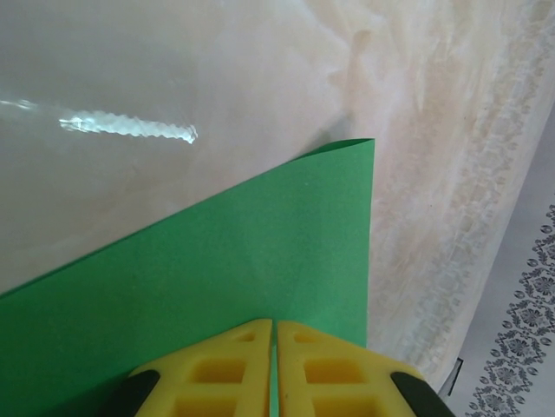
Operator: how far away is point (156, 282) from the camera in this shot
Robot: Close to 6.1 centimeters.
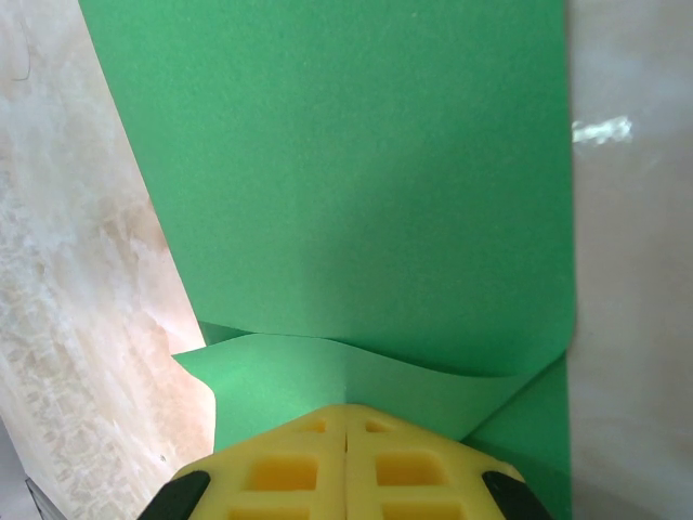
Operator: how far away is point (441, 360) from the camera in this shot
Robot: Close to 7.3 centimeters.
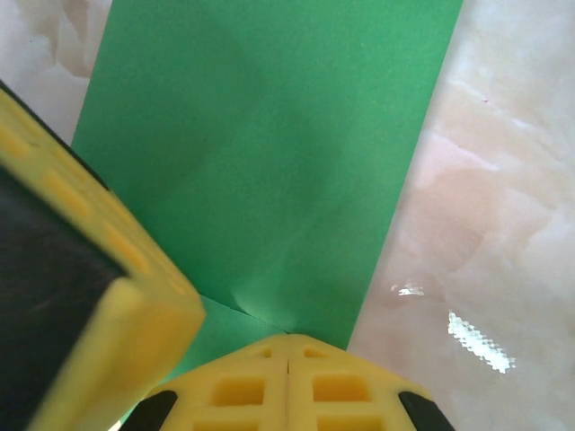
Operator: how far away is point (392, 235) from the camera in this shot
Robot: Close to 9.1 centimeters.
